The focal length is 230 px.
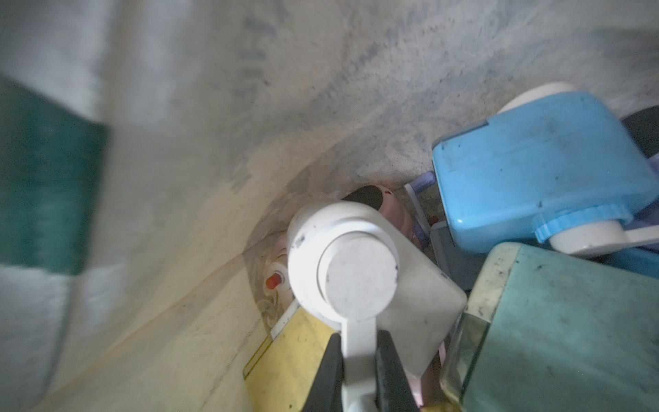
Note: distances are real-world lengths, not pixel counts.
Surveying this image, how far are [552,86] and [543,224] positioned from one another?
0.218ft

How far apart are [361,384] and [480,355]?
5.7cm

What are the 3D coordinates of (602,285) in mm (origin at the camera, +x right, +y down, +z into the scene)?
(103, 27, 89)

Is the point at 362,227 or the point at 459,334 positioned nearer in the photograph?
the point at 362,227

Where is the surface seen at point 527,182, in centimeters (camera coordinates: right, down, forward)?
(8.8, -1.2, 10.5)

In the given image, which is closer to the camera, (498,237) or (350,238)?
(350,238)

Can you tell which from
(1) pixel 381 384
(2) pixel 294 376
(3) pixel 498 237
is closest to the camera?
(1) pixel 381 384

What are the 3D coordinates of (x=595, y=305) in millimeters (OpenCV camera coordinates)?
(99, 34, 88)

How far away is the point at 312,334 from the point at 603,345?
0.443 feet

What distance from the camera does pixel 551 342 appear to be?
0.09 meters

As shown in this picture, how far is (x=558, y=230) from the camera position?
0.321 ft

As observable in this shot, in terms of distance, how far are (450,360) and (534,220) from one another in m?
0.07

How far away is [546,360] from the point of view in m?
0.09

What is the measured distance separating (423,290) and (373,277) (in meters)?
0.04

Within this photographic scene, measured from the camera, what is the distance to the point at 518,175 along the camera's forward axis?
0.11 m

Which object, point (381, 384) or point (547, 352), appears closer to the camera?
point (381, 384)

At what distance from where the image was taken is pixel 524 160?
108 millimetres

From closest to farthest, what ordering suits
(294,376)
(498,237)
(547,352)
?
1. (547,352)
2. (498,237)
3. (294,376)

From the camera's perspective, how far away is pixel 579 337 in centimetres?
8.6

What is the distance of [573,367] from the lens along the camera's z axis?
0.273 feet

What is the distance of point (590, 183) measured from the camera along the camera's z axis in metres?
0.10

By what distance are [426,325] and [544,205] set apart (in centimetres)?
7.1

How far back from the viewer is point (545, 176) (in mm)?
103
